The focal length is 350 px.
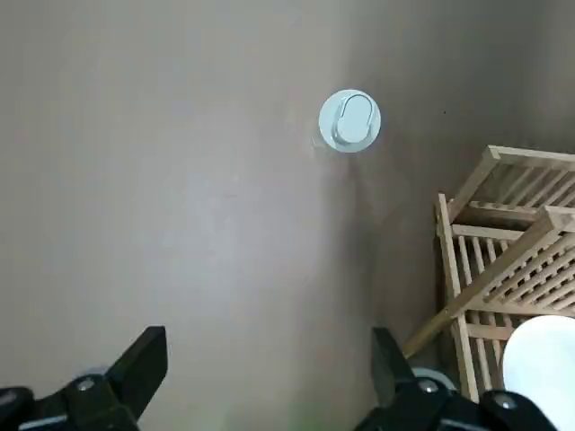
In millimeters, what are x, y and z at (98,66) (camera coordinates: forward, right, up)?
(541, -299, 241)

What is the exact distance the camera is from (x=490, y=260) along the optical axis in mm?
531

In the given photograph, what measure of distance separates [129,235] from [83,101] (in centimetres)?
22.7

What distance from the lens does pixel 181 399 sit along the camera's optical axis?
65.4cm

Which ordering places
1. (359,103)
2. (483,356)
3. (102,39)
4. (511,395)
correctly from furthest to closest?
(102,39) → (483,356) → (359,103) → (511,395)

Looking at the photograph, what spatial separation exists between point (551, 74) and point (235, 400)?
2.517ft

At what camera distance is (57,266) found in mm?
609

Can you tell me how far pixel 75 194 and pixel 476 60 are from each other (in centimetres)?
68.1

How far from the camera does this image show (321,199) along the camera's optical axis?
22.86 inches

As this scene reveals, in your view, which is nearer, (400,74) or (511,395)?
(511,395)

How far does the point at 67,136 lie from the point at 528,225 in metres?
0.761

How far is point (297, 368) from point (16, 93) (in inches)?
26.01

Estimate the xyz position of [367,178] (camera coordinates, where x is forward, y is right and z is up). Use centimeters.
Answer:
(57.1, 12.8, 6.9)

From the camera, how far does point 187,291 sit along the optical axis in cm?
61.6

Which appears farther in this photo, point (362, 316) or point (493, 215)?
point (362, 316)

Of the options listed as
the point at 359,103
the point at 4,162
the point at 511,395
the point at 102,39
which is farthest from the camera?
the point at 4,162

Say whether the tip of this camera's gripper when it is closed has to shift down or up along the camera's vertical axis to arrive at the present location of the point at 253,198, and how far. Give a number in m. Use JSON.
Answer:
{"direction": "up", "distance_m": 0.087}

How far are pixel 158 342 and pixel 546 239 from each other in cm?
34.0

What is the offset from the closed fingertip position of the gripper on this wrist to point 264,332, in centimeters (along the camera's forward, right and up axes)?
(47.2, -3.6, -15.2)

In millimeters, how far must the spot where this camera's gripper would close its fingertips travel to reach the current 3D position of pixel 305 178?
436

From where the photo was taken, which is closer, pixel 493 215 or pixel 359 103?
pixel 359 103

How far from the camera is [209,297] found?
0.618 m

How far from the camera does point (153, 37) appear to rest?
0.532m

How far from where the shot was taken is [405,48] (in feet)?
1.738

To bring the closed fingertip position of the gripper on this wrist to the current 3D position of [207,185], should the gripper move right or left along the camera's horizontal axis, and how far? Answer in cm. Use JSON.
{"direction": "left", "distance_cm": 12.6}

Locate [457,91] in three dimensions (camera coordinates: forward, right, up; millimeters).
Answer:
(541, 264, 203)

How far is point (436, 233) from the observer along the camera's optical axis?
0.585 metres
